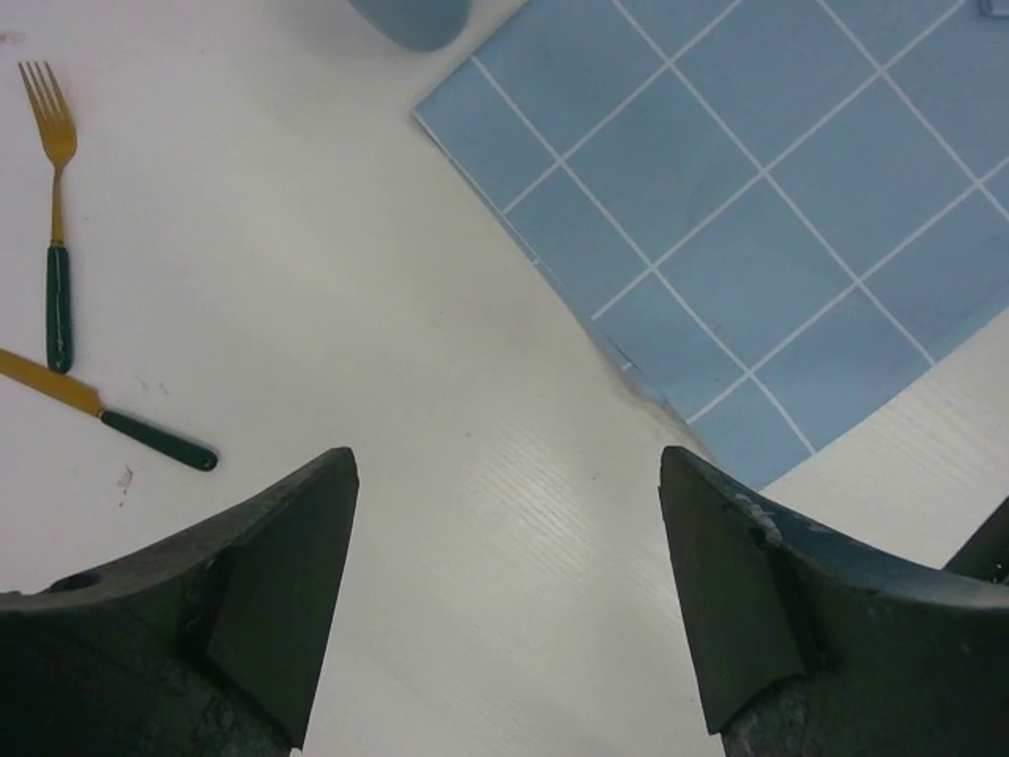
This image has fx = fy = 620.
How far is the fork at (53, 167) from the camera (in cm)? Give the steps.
Physical size: about 18.8 cm
Endpoints: (44, 64), (72, 355)
Apparent size = sqrt((72 - 44)^2 + (355 - 64)^2) = 292 px
Distance from the camera = focal length * physical size / apparent size = 620 * 18.8 / 292 = 39.9 cm
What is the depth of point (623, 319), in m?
0.364
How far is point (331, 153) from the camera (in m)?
0.376
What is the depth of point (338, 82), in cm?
37.3
